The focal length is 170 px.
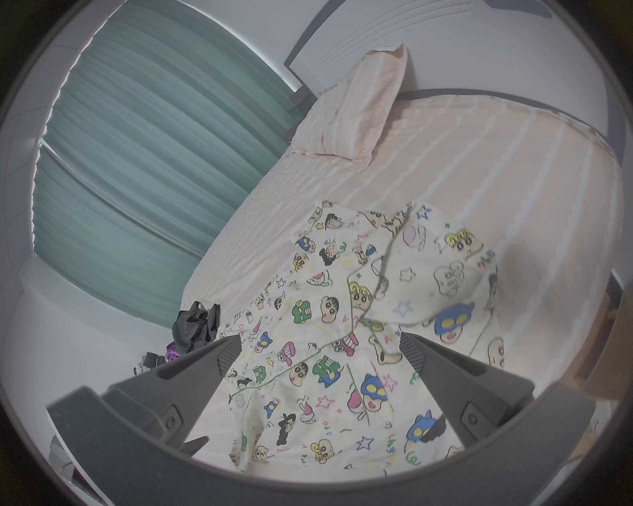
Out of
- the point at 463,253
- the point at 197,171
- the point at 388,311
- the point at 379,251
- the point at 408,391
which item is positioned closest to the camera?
the point at 408,391

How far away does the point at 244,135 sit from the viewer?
1173mm

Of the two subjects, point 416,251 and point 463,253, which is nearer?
point 463,253

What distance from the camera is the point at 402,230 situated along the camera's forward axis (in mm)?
237

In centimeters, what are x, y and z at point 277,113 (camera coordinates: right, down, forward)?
(-32.7, -119.7, 118.8)

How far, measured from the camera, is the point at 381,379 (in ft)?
0.580

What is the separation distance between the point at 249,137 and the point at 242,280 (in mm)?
1272

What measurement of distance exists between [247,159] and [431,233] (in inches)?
59.84

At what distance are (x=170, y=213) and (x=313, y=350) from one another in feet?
5.701

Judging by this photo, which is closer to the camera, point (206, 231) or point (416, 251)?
point (416, 251)

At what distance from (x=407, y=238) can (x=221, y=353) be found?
254mm

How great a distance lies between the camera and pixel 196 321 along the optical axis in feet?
1.878

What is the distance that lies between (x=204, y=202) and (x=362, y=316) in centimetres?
163.3

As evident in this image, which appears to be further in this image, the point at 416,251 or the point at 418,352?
the point at 416,251

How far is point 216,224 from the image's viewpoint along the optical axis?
4.908ft

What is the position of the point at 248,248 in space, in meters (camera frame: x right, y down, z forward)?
(-0.273, -0.019, 0.659)

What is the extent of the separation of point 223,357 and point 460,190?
1.177 ft

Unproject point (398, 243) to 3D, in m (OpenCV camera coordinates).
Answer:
(0.123, -0.014, 0.237)

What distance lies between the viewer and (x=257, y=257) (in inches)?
21.83

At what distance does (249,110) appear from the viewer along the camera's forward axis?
3.524 ft

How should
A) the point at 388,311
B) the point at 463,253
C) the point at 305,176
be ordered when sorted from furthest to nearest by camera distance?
the point at 305,176, the point at 388,311, the point at 463,253

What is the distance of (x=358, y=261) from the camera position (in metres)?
0.279

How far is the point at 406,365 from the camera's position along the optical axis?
16.3 cm
